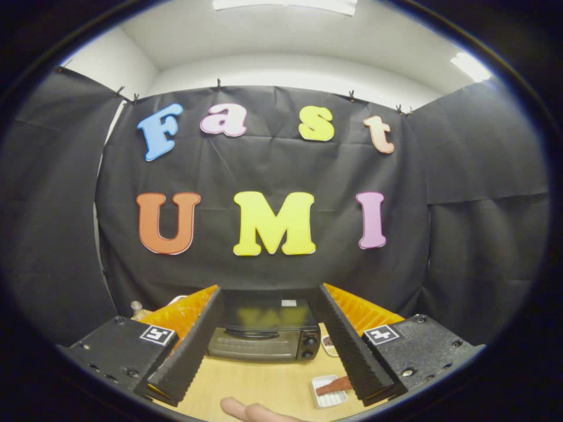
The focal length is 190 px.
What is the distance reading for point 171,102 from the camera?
0.787 m

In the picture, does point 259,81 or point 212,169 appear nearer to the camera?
point 212,169

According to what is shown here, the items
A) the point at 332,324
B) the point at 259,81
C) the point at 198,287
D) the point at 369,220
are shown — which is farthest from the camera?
the point at 259,81

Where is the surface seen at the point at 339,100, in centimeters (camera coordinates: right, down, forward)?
(37.0, -78.9, 96.3)

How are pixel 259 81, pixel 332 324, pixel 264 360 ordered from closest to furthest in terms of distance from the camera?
pixel 332 324
pixel 264 360
pixel 259 81

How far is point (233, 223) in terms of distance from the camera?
2.494ft

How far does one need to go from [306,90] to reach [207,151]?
0.730 metres

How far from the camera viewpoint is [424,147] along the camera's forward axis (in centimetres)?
92.3

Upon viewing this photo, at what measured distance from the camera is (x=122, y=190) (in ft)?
2.234

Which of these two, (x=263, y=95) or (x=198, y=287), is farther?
(x=263, y=95)

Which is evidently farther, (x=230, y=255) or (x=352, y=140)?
(x=352, y=140)

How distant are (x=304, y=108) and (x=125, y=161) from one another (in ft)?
3.273

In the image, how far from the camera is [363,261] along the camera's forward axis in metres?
0.807

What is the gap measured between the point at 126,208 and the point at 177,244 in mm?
337

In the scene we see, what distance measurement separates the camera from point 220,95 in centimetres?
84.6

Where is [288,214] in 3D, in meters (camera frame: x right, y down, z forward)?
(0.031, 0.018, 0.801)

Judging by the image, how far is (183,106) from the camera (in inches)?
31.56

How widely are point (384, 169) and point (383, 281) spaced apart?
0.667m

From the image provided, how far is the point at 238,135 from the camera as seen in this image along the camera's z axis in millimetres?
820

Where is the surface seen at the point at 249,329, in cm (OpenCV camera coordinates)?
(-7.7, 34.2, 39.3)

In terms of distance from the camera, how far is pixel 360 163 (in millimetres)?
886

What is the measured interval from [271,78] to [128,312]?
174.0 centimetres

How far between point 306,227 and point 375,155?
0.602 meters
